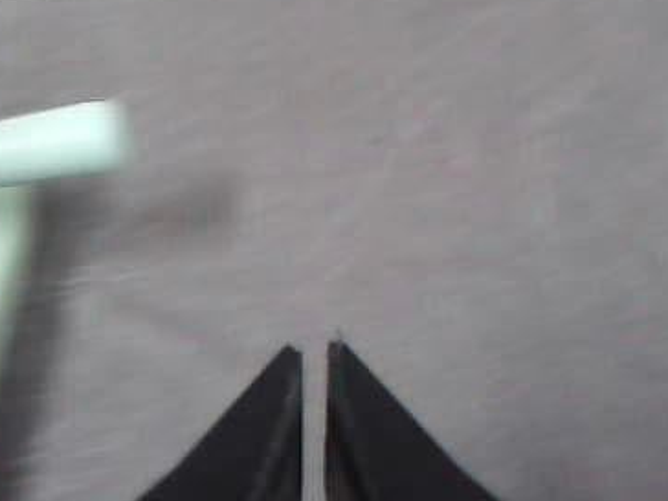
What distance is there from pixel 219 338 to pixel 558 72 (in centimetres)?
30.6

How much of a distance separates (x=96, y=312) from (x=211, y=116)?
179 millimetres

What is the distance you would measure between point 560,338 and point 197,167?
9.44 inches

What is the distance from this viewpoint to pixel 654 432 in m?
0.353

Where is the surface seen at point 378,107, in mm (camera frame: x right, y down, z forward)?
(30, -95, 543)

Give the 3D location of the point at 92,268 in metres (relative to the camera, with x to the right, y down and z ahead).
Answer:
(-0.130, 0.010, 0.446)

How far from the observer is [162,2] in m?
0.679

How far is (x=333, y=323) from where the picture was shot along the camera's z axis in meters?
0.407

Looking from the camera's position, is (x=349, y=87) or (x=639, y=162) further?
(x=349, y=87)

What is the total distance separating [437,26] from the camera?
615 millimetres

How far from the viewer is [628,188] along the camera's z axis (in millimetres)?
466

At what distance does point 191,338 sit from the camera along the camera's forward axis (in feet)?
1.331

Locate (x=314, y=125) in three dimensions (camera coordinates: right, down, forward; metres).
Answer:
(-0.012, -0.081, 0.533)

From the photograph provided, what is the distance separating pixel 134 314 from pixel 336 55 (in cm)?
26.9

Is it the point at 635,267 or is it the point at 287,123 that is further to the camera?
the point at 287,123

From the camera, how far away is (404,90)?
55.4 cm

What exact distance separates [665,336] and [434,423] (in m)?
0.116

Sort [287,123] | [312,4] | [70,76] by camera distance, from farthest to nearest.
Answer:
[312,4] → [70,76] → [287,123]

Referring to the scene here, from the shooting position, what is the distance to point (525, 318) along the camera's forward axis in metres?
0.402

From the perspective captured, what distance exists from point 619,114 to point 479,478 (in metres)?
0.275

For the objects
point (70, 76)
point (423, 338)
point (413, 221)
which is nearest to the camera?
point (423, 338)

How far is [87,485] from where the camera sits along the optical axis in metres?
0.350

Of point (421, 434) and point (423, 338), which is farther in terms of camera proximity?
point (423, 338)
